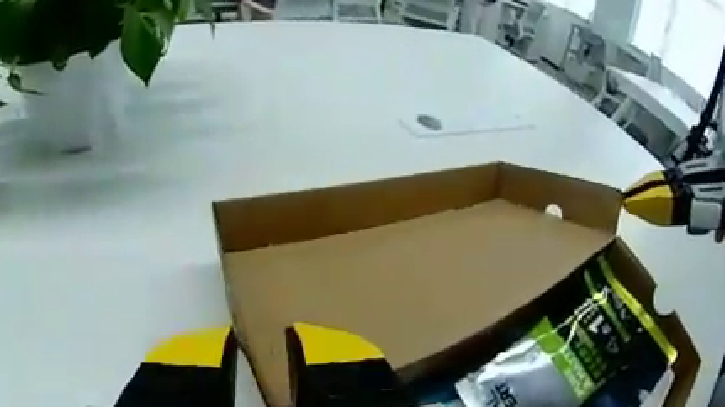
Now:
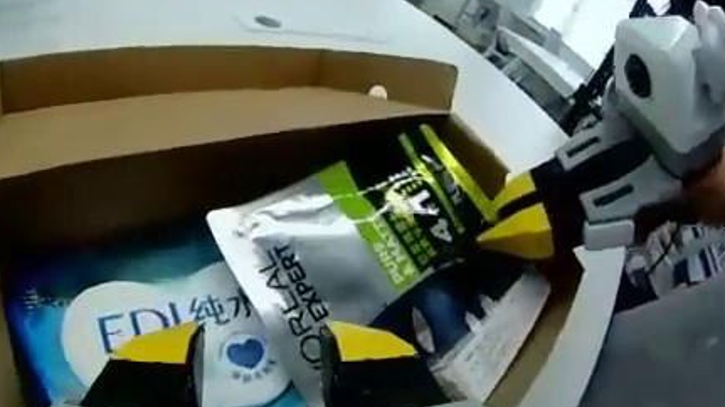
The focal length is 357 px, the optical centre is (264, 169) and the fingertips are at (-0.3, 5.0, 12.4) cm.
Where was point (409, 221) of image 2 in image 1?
[589, 345]
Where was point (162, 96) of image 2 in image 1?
[370, 230]
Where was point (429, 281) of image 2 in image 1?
[601, 390]
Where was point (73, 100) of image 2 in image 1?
[289, 239]
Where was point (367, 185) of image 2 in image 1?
[559, 323]
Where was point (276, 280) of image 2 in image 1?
out of view
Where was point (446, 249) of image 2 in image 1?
[614, 362]
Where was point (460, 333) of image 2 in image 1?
out of view
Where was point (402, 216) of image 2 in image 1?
[584, 342]
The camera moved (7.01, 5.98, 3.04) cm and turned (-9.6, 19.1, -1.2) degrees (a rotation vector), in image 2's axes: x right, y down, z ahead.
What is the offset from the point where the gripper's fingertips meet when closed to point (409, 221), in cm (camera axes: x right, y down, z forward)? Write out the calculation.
Same point in image 1: (589, 345)
Lens distortion: too large to triangulate
Depth by eye ≈ 17.4 cm
Right of the camera ≈ 7.6 cm
Down from the camera ≈ 2.7 cm
Offset = (right, down, depth) − fingertips = (7.6, 2.7, 17.4) − (-0.3, 5.0, 12.4) = (7.9, -2.3, 5.0) cm
Between the fingers? no
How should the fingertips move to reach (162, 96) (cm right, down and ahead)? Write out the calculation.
Same point in image 1: (370, 230)
Lens distortion: too large to triangulate
Depth by eye ≈ 26.1 cm
Right of the camera ≈ -7.8 cm
Down from the camera ≈ -5.6 cm
Offset = (right, down, depth) − fingertips = (-7.8, -5.6, 26.1) − (-0.3, 5.0, 12.4) = (-7.5, -10.6, 13.7) cm
Between the fingers? no
